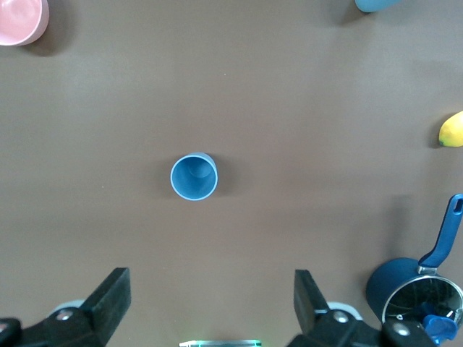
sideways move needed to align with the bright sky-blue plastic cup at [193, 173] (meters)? 0.066 m left.
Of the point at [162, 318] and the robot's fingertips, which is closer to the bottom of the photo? The point at [162, 318].
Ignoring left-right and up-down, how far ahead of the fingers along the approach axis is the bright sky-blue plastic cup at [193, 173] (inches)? 16.0 in.
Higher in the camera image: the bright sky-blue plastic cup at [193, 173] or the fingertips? The bright sky-blue plastic cup at [193, 173].
